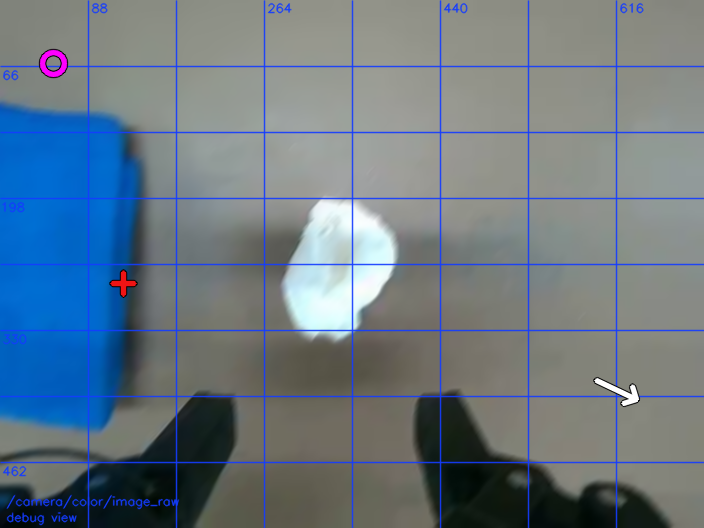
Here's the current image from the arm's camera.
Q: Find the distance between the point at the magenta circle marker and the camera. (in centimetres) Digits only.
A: 24.9
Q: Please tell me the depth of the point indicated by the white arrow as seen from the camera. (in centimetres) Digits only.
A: 31.3
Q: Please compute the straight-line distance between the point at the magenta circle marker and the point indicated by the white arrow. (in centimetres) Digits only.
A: 45.0
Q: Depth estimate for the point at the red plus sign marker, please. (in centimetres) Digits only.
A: 25.4
